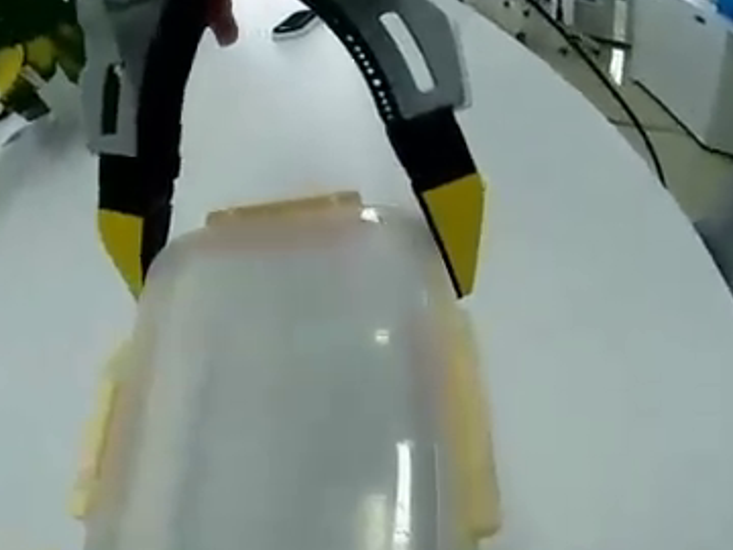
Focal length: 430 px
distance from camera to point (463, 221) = 15 centimeters
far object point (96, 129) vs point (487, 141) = point (487, 141)
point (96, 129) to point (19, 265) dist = 28 centimeters
